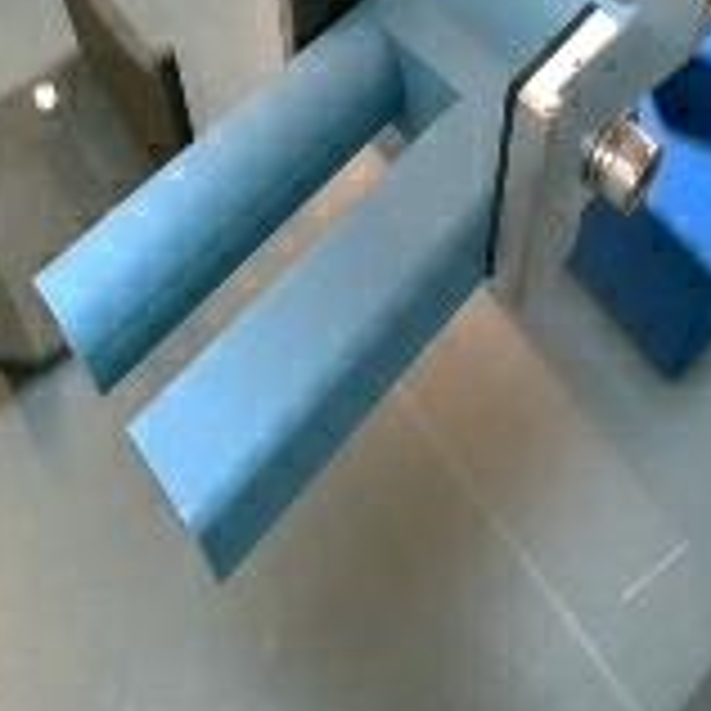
Could you check which is nearer to the camera, the fixture at (15, 141) or pixel (209, 357)? pixel (209, 357)
For this image, is pixel (110, 402) less than 600 mm away from the camera? yes
Depth estimate for pixel (663, 6), please. Answer in millimetres. A rough figure will do. Just the number. 96
Find the distance between pixel (308, 470) and the camera. Answer in millimetres. A rough figure will do. Just the number. 117
Depth estimate for pixel (78, 672), please. Answer in millimetres. A rough figure will do. Just the number. 226
Quick one: pixel (528, 344) nearer the lens than pixel (573, 213)? no
